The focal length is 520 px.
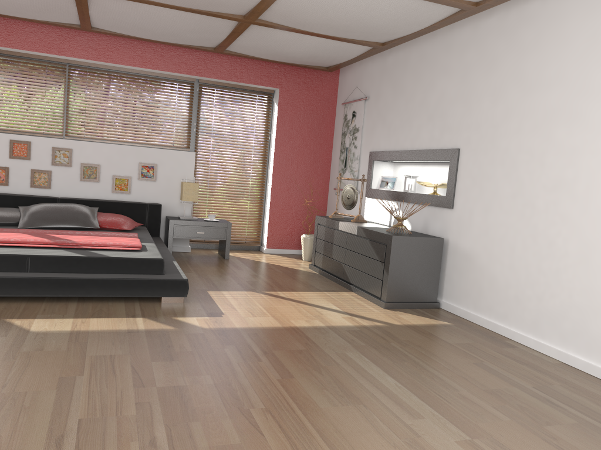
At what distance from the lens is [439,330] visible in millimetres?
3753

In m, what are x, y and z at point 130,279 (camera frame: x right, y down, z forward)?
(-1.22, 0.39, 3.72)

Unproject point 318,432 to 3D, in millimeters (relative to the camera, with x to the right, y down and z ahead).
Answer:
(74, 833, 2089)

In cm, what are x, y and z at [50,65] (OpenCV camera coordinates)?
(-282, -180, 586)

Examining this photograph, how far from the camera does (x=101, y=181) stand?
19.2ft

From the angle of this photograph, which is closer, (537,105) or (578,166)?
(578,166)

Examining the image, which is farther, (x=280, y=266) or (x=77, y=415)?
(x=280, y=266)

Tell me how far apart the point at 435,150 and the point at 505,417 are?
2775 mm

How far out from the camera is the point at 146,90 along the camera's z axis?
20.5 feet

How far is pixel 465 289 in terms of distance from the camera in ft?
13.8

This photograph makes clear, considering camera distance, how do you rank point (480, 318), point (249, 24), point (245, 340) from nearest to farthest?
1. point (245, 340)
2. point (480, 318)
3. point (249, 24)

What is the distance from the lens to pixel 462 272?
426 cm

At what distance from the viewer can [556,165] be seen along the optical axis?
3417 millimetres

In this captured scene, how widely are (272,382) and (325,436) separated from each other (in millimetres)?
548

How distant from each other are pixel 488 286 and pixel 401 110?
215 cm

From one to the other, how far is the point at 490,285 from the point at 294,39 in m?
2.96

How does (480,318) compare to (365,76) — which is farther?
(365,76)

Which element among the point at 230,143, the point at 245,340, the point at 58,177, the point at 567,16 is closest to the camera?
the point at 245,340

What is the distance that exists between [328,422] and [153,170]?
14.8 feet

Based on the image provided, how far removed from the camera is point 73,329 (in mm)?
3071

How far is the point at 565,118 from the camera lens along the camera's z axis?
133 inches

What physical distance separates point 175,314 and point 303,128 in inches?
148

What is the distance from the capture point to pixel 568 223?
10.8 ft
